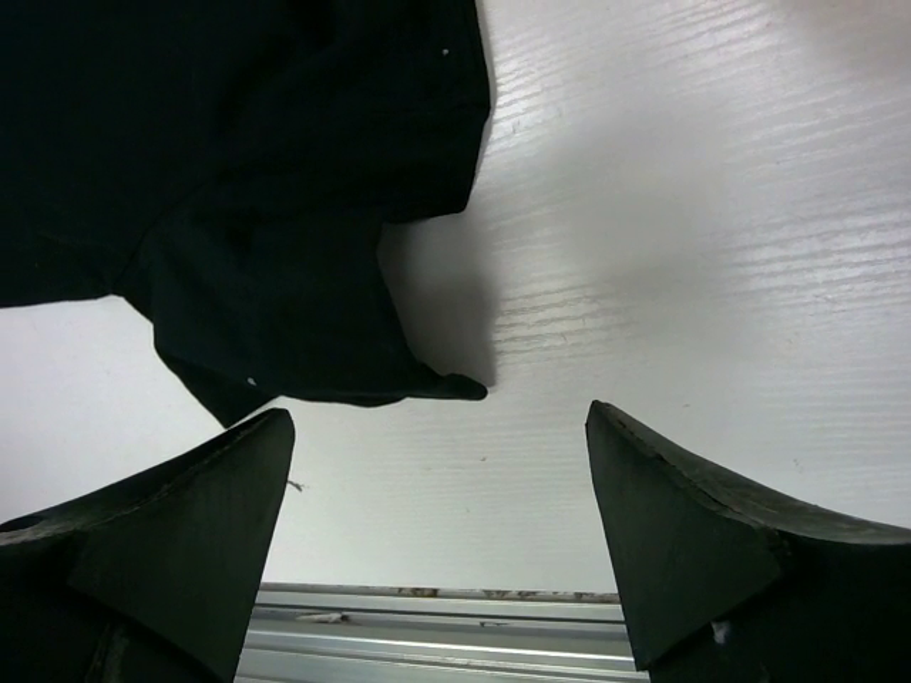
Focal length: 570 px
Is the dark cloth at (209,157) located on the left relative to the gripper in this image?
Yes.

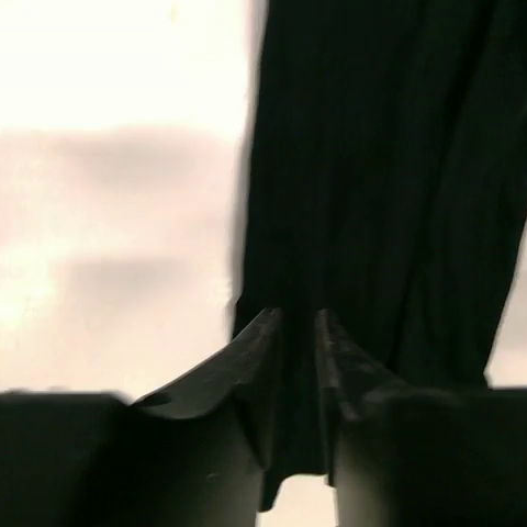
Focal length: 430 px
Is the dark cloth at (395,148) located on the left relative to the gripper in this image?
No.

